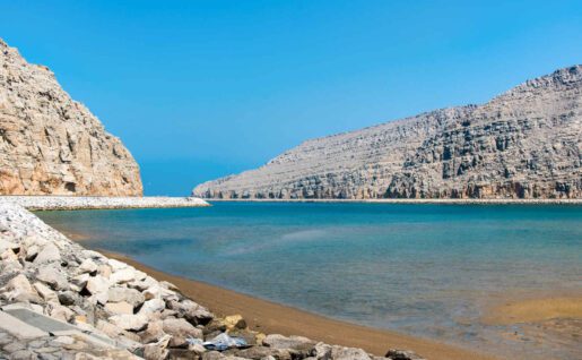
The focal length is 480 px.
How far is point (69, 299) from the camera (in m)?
8.281
